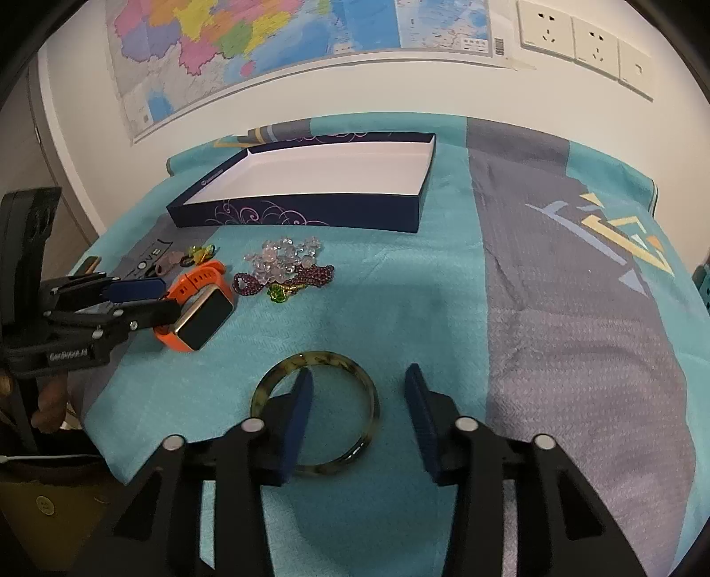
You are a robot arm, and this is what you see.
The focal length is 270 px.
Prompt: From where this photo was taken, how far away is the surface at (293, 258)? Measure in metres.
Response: 0.195 meters

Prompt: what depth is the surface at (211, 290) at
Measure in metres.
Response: 0.154 meters

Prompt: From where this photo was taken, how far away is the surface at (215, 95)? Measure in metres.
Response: 0.373 meters

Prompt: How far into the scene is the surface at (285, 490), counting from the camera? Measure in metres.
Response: 0.097 meters

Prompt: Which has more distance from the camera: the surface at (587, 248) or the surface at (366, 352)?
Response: The surface at (587, 248)

